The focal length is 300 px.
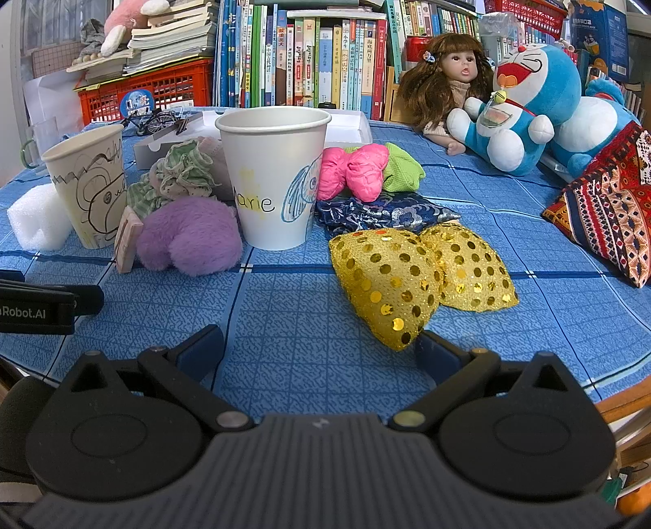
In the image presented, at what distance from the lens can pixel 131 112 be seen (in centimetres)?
54.1

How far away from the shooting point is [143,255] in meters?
0.173

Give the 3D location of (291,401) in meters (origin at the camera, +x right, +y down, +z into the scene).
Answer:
(-0.014, 0.063, 0.124)

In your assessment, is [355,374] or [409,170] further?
[409,170]

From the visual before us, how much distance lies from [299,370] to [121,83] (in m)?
0.724

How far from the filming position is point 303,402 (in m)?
0.124

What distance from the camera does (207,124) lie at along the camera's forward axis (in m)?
0.483

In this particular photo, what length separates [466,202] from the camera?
283 millimetres

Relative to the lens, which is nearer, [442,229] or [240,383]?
[240,383]

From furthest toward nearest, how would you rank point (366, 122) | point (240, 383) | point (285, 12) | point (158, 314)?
point (285, 12) > point (366, 122) > point (158, 314) > point (240, 383)

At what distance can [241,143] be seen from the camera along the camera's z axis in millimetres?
160

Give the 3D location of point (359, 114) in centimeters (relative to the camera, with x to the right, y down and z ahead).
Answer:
(6.4, -25.2, 48.2)

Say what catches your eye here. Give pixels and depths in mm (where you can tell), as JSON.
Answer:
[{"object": "doll", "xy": [452, 77], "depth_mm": 436}, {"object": "purple plush", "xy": [191, 240], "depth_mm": 175}, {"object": "gold sequin bow", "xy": [419, 277], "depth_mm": 148}, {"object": "patterned cushion", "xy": [606, 212]}, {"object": "blue cat plush", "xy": [525, 106], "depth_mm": 317}, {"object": "pink bow", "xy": [352, 171], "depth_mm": 211}]

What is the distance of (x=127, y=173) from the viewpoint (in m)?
0.323

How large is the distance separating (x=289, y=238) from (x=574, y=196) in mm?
329

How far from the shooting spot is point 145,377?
74 mm

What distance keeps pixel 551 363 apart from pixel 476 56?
57.1 cm

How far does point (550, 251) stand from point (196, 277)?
0.302 meters
